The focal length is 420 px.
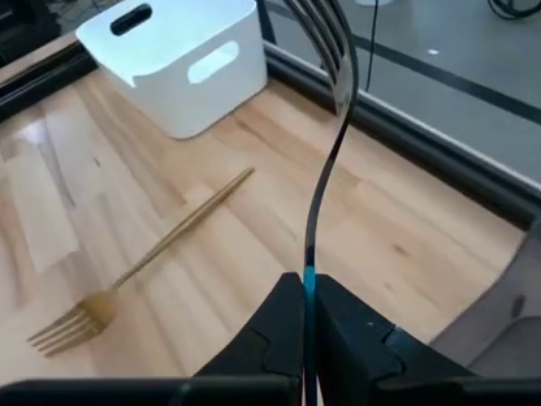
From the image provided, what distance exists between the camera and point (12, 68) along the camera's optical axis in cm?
65.1

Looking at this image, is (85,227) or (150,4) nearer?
(85,227)

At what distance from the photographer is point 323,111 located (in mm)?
400

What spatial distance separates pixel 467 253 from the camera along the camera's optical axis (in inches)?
10.52

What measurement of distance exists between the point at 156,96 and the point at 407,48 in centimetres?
175.9

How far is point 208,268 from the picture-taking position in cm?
31.2

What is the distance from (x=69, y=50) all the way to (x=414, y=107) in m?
1.32

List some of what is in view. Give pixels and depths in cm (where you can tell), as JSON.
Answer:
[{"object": "gold fork", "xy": [141, 267], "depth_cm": 32.9}, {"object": "blue-handled fork", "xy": [311, 228]}]

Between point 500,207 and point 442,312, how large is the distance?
85 millimetres

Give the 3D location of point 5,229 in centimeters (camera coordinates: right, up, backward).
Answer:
(-25.6, -2.6, -40.6)

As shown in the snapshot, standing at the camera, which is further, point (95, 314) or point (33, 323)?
point (33, 323)

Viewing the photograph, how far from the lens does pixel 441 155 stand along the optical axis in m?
0.30

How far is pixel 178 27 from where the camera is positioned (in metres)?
0.50

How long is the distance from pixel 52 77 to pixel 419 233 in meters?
0.52

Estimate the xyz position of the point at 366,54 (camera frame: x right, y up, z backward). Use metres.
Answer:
(0.436, 0.678, -1.940)

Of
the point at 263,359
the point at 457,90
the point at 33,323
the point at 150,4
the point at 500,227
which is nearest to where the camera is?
the point at 263,359

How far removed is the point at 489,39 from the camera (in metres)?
1.77

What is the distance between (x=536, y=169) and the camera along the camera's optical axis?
4.222 feet
